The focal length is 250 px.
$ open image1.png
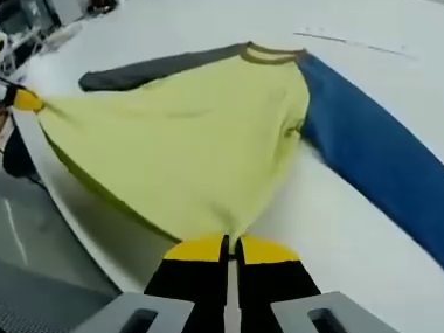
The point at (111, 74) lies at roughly 0.554 m from the camera.
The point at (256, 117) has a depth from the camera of 0.323 m.
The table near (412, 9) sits 0.489 m from the camera.
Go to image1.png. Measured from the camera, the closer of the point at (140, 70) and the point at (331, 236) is the point at (331, 236).
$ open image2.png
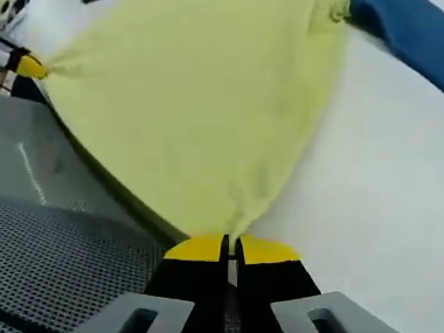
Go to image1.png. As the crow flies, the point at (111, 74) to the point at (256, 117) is 0.434 m.
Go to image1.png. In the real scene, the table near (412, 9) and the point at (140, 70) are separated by 0.843 m, point to point.
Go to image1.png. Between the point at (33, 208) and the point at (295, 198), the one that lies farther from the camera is the point at (33, 208).
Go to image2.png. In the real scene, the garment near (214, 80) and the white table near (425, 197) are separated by 0.185 m, point to point.
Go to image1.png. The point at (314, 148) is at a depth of 0.283 m.
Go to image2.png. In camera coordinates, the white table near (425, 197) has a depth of 0.119 m.
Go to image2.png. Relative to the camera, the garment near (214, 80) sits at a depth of 0.197 m.
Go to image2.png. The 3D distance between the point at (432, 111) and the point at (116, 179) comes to 0.253 m.
